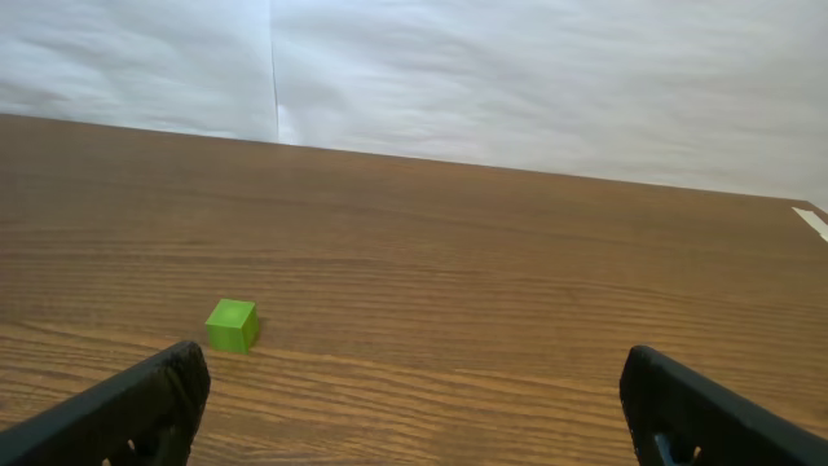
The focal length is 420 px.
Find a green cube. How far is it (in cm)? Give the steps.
Position in the image: (233, 324)
Edge pixels: (204, 323), (257, 328)
Size in the image = √((257 - 204)² + (328 - 323)²) = 53 px
Actual size ≈ 3.6 cm
Distance from the camera = focal length · actual size / size in the image = 420 · 3.6 / 53 = 28.5 cm
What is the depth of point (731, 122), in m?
0.561
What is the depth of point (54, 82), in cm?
60.6
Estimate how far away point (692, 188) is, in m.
0.619
